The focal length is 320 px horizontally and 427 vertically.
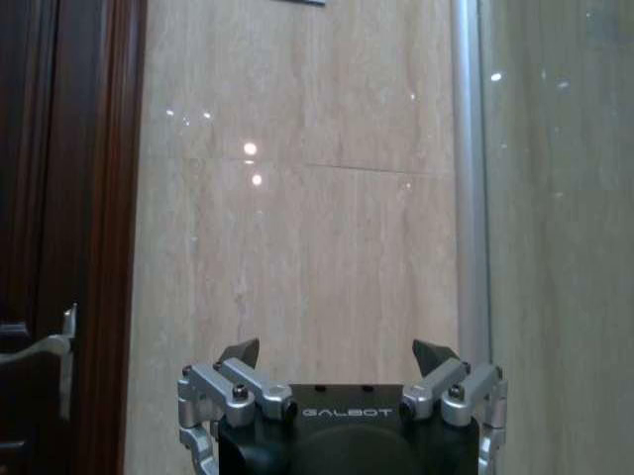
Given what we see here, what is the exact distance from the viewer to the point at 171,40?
0.50 metres

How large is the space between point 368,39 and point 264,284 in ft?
1.18

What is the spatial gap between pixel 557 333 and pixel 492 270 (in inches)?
6.97

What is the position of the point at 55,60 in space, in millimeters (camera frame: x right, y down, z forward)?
(-469, -241, 565)

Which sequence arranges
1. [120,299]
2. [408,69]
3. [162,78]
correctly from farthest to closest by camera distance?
[408,69]
[162,78]
[120,299]

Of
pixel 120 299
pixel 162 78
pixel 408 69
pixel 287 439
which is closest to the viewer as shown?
pixel 287 439

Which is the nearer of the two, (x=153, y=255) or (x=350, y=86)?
(x=153, y=255)

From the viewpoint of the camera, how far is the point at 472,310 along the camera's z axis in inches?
20.13

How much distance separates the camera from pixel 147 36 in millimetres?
494

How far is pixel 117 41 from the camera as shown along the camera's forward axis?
1.548 ft

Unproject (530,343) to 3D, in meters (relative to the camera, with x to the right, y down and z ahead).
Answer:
(0.355, 0.129, 0.535)

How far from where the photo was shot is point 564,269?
1.853ft

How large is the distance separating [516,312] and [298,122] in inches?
16.70

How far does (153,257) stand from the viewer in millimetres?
467

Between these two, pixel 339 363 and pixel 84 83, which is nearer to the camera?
pixel 339 363

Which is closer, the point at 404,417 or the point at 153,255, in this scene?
the point at 404,417

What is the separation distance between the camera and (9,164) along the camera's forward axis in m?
0.54

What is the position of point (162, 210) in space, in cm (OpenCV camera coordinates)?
(-23.4, -3.6, 47.5)

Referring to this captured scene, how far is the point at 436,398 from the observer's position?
0.14 metres

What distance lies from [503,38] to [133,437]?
75.4 centimetres

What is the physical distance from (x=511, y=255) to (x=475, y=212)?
83 mm

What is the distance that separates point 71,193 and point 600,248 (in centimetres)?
93.6

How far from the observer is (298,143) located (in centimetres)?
51.5
